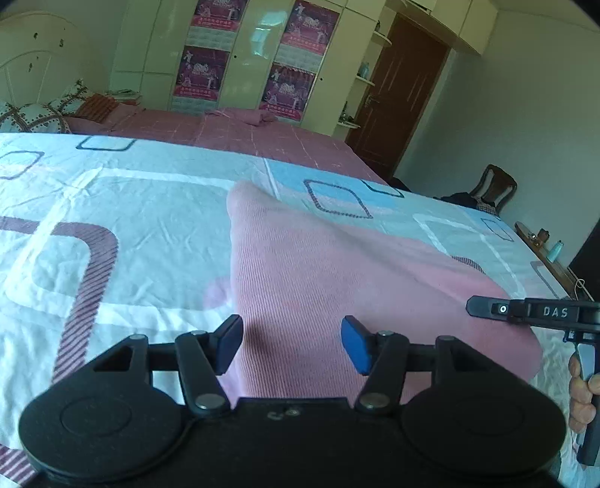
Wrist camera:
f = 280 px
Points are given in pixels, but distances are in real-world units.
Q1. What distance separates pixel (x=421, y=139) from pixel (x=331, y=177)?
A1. Approximately 316.5 centimeters.

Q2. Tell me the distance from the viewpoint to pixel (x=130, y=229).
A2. The camera is 25.0 centimeters from pixel (x=130, y=229).

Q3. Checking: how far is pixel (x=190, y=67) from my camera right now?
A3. Roughly 175.5 centimeters from the viewpoint.

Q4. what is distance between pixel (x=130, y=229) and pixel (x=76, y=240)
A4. Somewhere around 6.1 centimeters.

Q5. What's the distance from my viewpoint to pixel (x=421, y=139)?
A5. Close to 299.1 centimeters.

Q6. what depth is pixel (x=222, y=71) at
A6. Estimated at 184.2 centimeters.

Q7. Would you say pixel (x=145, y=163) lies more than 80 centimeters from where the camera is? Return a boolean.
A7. False

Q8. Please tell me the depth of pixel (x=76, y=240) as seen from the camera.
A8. Pixel (x=76, y=240) sits about 21.2 centimeters away.

